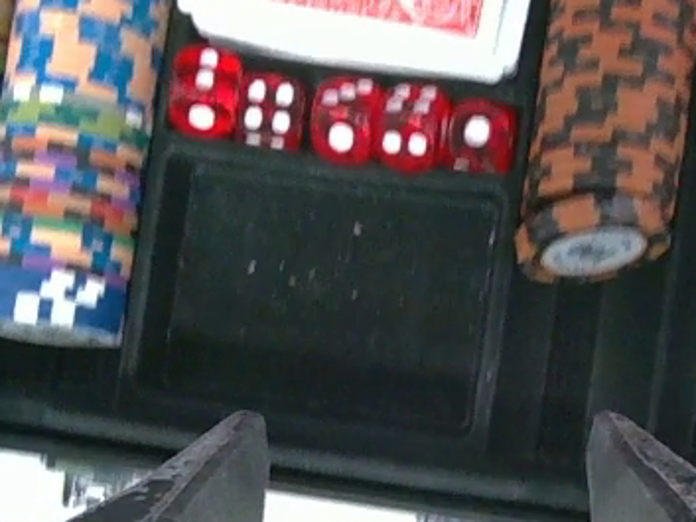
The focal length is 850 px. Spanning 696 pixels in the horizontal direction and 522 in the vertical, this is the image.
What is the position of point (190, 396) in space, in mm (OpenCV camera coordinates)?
(-43, 38, 238)

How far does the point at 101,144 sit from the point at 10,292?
4.4 centimetres

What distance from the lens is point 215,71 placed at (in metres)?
0.240

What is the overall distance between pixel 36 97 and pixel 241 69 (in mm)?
53

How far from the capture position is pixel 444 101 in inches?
9.12

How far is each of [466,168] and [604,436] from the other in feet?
0.377

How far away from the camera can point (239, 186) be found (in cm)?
25.5

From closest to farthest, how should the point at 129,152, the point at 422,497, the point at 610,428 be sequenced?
the point at 610,428, the point at 422,497, the point at 129,152

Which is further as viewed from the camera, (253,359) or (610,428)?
(253,359)

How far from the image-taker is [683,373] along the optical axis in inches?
8.77

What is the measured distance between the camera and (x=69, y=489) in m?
0.241

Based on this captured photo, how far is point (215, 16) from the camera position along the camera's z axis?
239mm

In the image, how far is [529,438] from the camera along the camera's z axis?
0.731 feet

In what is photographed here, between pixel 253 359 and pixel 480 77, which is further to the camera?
pixel 253 359

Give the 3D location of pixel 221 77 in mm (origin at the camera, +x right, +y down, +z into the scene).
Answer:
(-33, -49, 239)

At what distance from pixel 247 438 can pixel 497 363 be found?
4.28 inches

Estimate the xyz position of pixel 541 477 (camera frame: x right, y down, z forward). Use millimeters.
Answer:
(49, 55, 207)

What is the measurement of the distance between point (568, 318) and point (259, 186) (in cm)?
9.7

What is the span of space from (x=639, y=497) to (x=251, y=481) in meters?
0.059

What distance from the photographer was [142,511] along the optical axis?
0.098 meters

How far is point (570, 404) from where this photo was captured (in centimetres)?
22.8

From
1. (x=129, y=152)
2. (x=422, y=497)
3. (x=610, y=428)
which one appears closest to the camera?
(x=610, y=428)

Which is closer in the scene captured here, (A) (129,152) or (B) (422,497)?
(B) (422,497)
